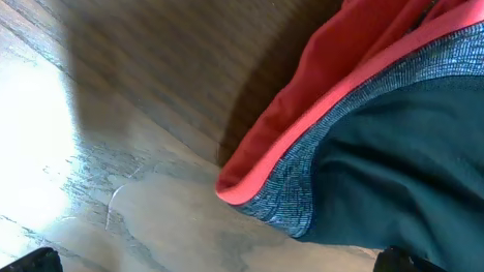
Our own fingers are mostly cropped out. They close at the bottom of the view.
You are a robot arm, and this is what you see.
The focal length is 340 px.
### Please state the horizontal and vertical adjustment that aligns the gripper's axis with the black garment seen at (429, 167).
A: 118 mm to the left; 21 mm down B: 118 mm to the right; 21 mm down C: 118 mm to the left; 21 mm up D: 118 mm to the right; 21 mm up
B

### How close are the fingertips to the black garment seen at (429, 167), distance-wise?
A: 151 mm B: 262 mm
A

